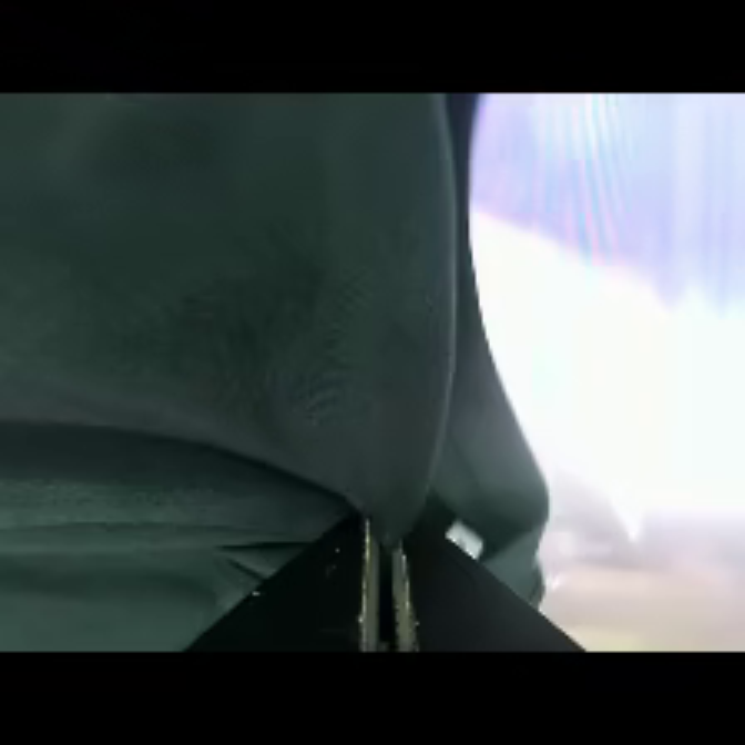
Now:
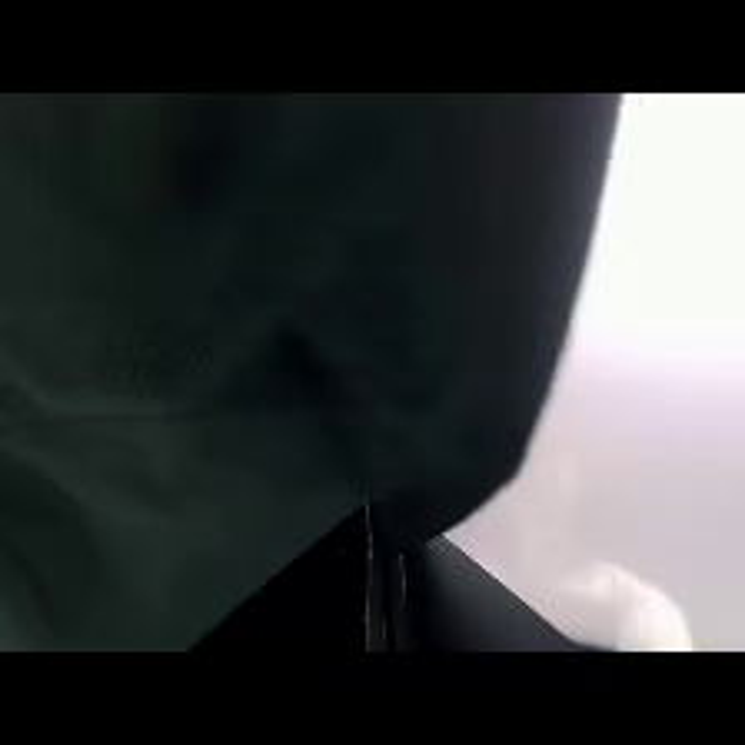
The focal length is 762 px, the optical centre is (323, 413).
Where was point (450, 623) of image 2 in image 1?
on the gripper
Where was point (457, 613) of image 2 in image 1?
on the gripper
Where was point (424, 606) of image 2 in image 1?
on the gripper
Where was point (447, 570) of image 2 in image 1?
on the gripper
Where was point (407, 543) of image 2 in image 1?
on the gripper
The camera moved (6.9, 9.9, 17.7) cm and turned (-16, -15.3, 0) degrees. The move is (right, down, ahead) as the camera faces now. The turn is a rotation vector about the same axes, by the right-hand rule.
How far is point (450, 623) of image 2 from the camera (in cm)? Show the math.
Match in image 1: it moves with the camera, so can't triangulate
Estimated depth ≈ 10.7 cm
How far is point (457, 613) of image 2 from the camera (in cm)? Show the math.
Match in image 1: it moves with the camera, so can't triangulate
Estimated depth ≈ 11.0 cm
